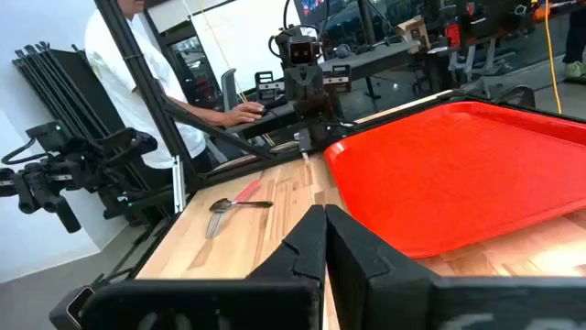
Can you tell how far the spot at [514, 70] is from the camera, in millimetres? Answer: Looks like 3296 millimetres.
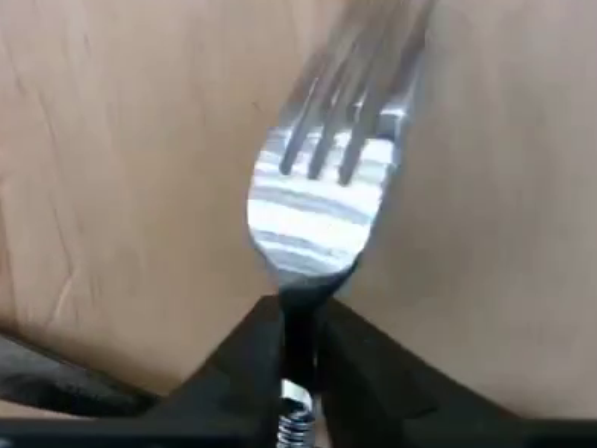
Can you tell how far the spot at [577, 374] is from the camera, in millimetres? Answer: Looks like 132 millimetres.
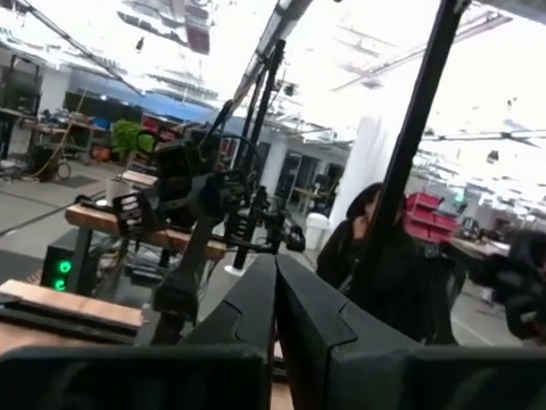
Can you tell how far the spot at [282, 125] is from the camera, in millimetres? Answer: Looks like 5258 millimetres.
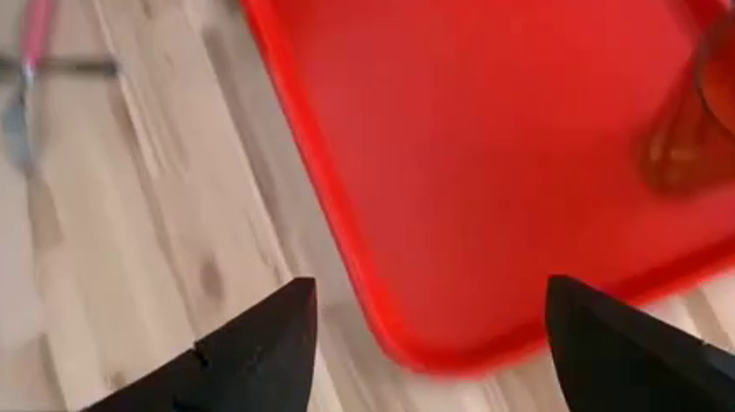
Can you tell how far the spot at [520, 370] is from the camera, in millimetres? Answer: Looks like 410 millimetres.
